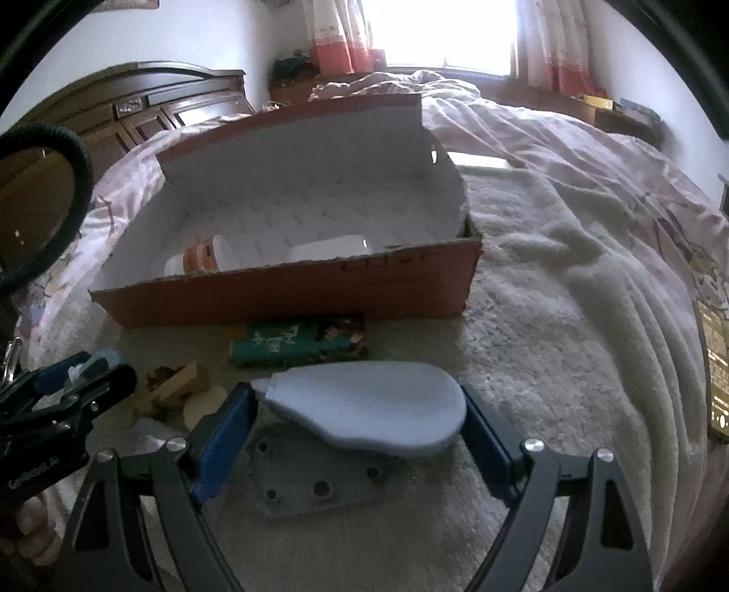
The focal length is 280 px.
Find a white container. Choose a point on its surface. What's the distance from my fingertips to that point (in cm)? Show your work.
Where the fingertips would meet: at (354, 388), depth ≈ 12.9 cm
White container: at (332, 246), depth ≈ 16.6 cm
Forward = object depth - fingertip depth = 16.6 - 12.9 = 3.7 cm
Right of the fingertips ≈ -1.3 cm
Down from the fingertips ≈ -7.6 cm
Distance = sqrt(forward^2 + right^2 + down^2) = sqrt(3.7^2 + (-1.3)^2 + (-7.6)^2) = 8.6 cm
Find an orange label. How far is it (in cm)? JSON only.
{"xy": [202, 254], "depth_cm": 14.9}
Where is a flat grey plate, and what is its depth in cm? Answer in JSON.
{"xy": [315, 477], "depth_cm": 10.4}
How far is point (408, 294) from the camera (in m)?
0.14
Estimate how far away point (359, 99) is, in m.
0.18
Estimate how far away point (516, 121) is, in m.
0.35
